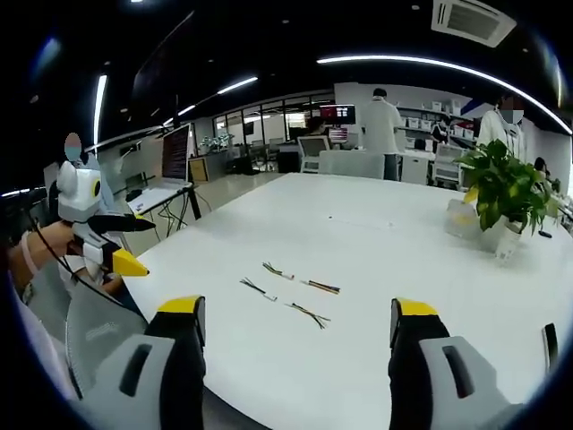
Give me the depth of the stand at pixel (175, 161). -> 67.9 cm
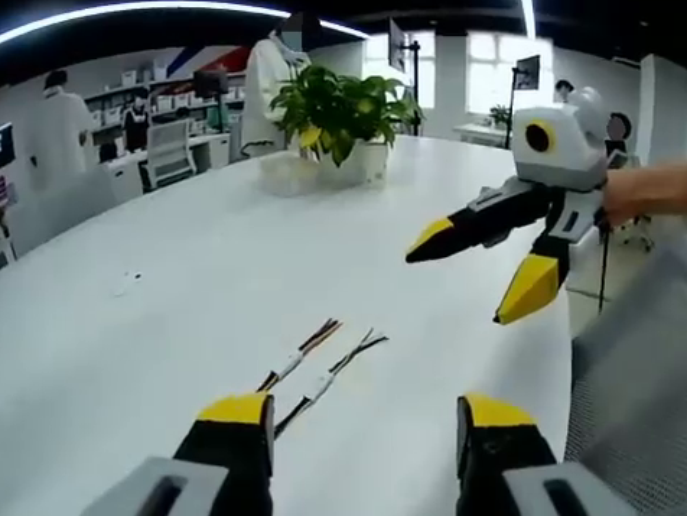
Give me the depth of the point at (270, 194). -> 75.6 cm
